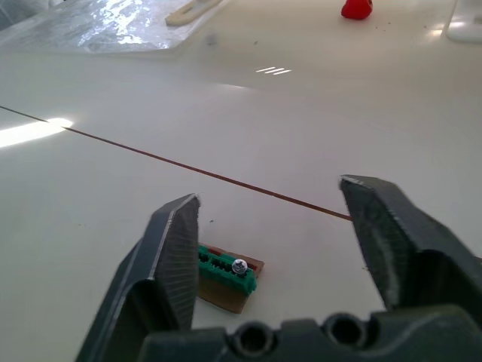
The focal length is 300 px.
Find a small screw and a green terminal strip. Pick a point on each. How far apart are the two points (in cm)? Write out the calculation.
Small screw: at (239, 265), depth ≈ 14.3 cm
Green terminal strip: at (215, 267), depth ≈ 14.7 cm
Offset in the image plane ≈ 1.2 cm
Depth offset = 14.7 - 14.3 = 0.4 cm
Distance = √(offset in the image plane² + depth offset²) = √(1.2² + 0.4²) = 1.3 cm
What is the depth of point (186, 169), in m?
0.213
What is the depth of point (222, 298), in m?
0.145
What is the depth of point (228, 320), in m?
0.139
